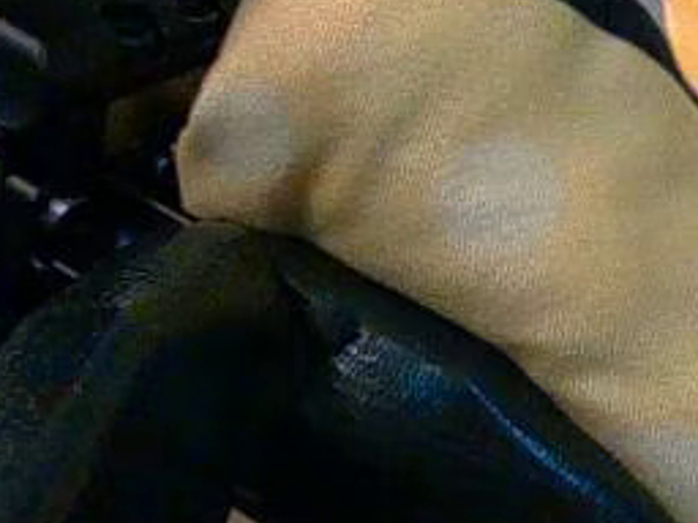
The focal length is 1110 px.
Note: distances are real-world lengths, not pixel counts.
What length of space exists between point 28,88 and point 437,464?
0.051 metres

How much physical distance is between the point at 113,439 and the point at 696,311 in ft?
0.179

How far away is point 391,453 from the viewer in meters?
0.104

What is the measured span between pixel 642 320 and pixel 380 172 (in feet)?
0.089

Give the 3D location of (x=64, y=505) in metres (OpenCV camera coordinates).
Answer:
(-0.016, 0.013, 0.068)

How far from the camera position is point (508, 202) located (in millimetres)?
98

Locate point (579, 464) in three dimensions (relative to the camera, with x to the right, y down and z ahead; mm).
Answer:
(21, 18, 100)

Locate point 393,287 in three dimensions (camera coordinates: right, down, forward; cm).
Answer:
(0.4, 0.2, 10.7)

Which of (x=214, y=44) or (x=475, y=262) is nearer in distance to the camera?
(x=475, y=262)

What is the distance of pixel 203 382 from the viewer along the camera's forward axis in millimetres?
87

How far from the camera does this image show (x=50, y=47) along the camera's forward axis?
0.108 metres

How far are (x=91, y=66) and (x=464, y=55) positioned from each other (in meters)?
0.036

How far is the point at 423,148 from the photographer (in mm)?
99

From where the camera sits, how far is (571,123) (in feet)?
0.327

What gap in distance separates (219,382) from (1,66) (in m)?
0.039

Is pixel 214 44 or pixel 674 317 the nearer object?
pixel 674 317

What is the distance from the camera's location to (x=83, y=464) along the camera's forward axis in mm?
70

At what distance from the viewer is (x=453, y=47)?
0.096 m

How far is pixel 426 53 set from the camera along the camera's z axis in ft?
0.315
